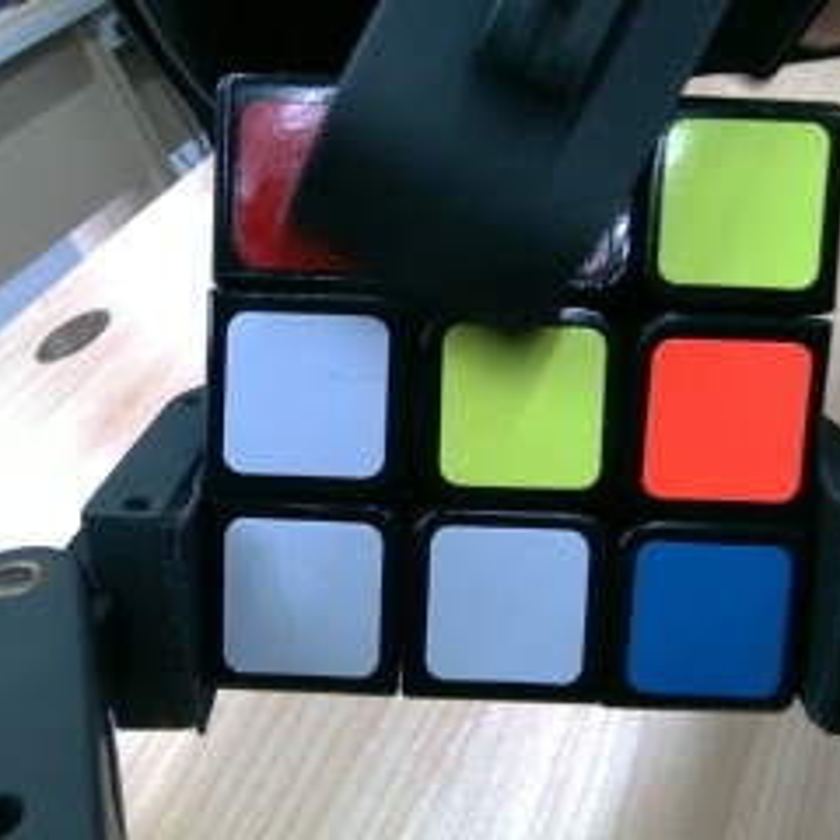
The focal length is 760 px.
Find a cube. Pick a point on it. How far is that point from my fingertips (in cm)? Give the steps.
Where the fingertips would meet: pixel (465, 433), depth ~ 11.2 cm
Cube: pixel (516, 474), depth ~ 7.9 cm
Forward = object depth - fingertip depth = 7.9 - 11.2 = -3.3 cm
Right of the fingertips ~ 0.2 cm
Down from the fingertips ~ 0.4 cm
Distance = sqrt(forward**2 + right**2 + down**2) = sqrt((-3.3)**2 + 0.2**2 + 0.4**2) = 3.3 cm
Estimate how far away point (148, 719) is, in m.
0.08
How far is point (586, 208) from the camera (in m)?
0.07
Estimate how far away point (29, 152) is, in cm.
159.7
